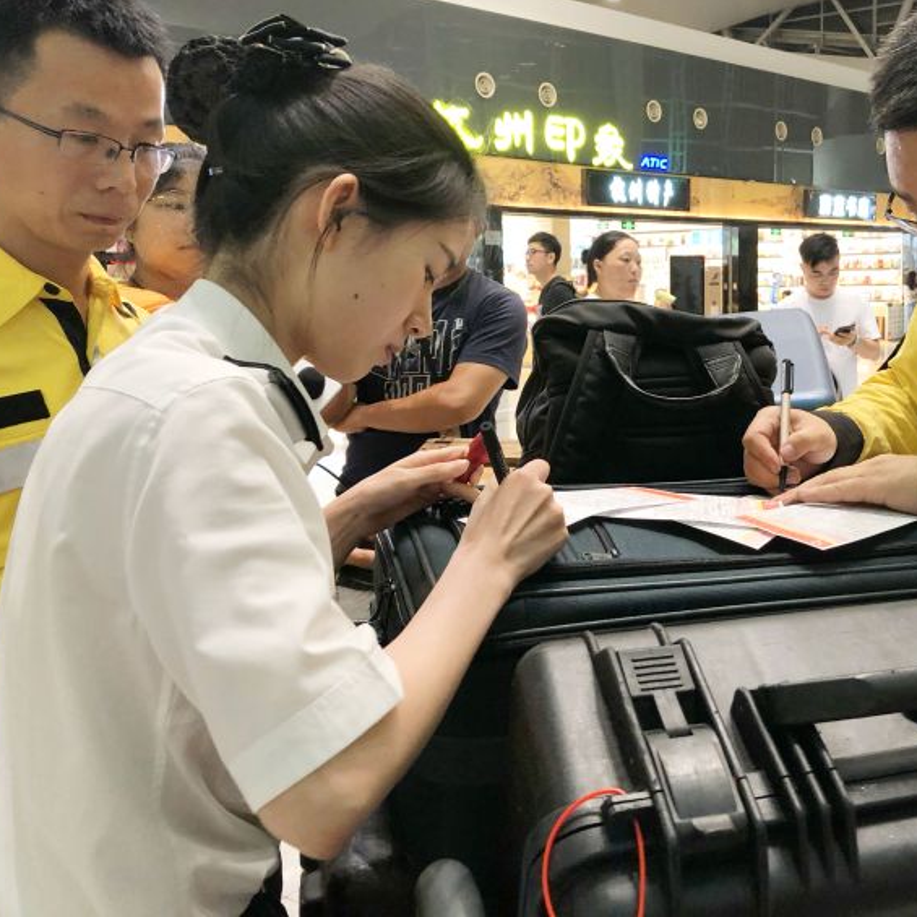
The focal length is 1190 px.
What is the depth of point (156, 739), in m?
0.801
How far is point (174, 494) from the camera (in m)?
0.746
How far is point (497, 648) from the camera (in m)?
0.866
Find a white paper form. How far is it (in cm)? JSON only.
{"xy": [826, 523], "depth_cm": 102.5}
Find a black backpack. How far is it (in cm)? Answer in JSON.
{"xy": [643, 393], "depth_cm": 145.4}
